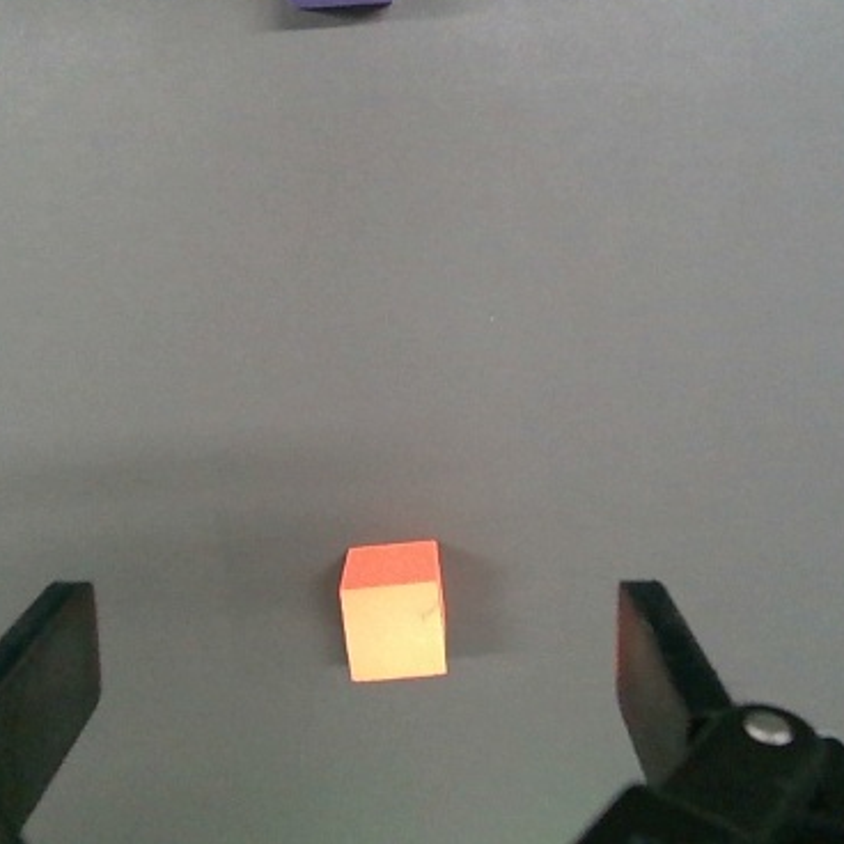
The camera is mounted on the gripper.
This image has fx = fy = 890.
**Question:** Would the orange block go between two walls 34 millimeters apart?
**Answer:** No

